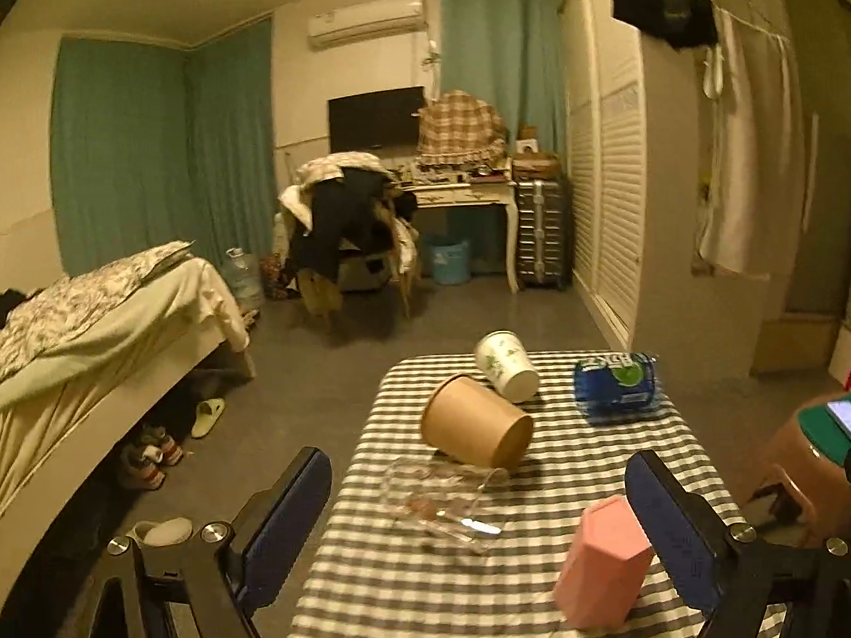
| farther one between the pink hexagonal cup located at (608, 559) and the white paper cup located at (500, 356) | white paper cup |
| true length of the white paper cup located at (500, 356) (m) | 0.103 |
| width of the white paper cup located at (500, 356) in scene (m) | 0.059 |
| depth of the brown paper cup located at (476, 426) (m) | 0.357 |
